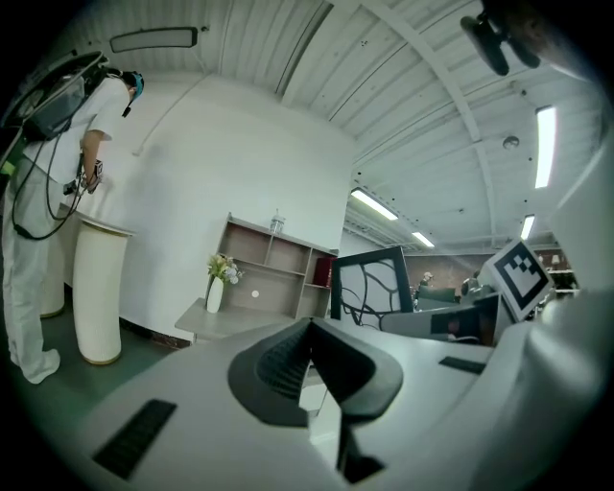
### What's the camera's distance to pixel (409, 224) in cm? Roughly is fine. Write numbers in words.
three hundred twenty-one centimetres

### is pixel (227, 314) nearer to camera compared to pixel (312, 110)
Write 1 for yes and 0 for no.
1

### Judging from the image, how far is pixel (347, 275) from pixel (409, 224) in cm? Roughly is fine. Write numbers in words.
three hundred ninety-five centimetres

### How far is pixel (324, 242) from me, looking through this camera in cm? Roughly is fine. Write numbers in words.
one hundred twenty-seven centimetres

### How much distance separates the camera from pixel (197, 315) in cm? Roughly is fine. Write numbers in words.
fifty-seven centimetres

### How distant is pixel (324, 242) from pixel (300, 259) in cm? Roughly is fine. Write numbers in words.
twenty-eight centimetres

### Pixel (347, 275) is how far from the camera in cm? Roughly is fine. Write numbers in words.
twenty-two centimetres

